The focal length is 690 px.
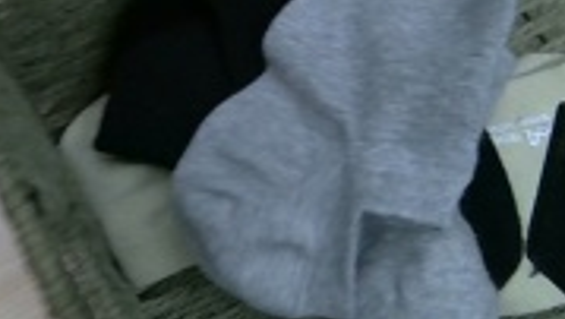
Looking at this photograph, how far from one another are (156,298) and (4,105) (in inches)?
3.96

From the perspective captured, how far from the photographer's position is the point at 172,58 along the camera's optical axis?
0.237m

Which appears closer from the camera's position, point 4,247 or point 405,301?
point 405,301

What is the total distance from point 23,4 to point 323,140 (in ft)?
0.386

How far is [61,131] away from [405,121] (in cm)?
12.7

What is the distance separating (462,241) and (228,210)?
68 mm

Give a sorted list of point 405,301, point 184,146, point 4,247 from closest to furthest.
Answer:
1. point 405,301
2. point 184,146
3. point 4,247

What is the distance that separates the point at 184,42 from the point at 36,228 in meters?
0.112

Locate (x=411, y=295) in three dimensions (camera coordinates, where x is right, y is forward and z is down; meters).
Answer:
(0.035, 0.208, 0.038)

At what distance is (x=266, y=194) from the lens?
21.6cm

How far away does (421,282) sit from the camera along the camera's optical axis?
0.207m

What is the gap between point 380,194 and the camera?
0.213m

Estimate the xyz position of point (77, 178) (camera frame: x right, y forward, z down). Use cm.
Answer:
(-7.4, 24.1, 0.7)

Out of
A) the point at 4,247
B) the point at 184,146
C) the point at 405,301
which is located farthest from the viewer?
the point at 4,247

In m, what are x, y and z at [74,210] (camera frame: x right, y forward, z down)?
(-0.064, 0.203, 0.016)

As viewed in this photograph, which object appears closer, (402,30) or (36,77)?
(402,30)

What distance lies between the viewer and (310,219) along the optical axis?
215 millimetres

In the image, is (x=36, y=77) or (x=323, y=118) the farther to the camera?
(x=36, y=77)

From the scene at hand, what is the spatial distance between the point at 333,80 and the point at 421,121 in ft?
0.094

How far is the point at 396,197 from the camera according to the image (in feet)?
0.699

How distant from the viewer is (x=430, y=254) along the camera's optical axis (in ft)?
0.683

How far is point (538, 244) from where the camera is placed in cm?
10.5

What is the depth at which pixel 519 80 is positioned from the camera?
0.260m
